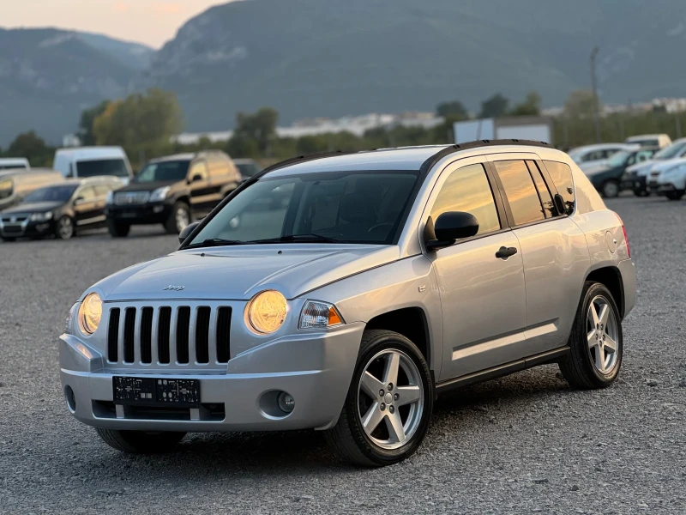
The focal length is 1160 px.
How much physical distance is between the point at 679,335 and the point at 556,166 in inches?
106

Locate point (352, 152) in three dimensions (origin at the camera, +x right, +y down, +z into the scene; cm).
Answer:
(6, -72, 802)

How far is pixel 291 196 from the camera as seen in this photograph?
7457mm

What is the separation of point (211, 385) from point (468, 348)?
1.73m

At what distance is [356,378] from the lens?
5.94 meters

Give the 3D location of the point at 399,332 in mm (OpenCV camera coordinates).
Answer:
(317, 423, 6566)

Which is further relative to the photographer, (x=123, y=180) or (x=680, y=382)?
(x=123, y=180)

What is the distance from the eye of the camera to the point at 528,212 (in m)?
7.64

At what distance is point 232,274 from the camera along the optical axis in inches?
240

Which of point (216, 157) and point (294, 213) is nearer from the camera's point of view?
point (294, 213)

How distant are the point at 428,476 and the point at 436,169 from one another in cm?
199

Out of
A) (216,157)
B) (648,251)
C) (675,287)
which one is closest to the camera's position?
(675,287)

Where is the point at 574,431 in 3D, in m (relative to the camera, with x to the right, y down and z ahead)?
(1.35, 1.01, 6.79)

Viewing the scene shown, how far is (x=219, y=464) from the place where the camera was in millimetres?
6430

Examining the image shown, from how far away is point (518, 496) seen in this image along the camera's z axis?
5.44 metres

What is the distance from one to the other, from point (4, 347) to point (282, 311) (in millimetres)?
6571

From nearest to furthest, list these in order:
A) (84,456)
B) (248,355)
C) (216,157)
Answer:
(248,355), (84,456), (216,157)

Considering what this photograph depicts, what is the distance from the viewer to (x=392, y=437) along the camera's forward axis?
20.2ft

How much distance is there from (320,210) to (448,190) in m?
0.79

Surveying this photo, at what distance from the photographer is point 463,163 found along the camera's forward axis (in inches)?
286

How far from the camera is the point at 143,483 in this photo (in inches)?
241

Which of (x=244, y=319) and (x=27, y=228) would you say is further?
(x=27, y=228)

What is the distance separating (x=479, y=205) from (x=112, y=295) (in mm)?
2363
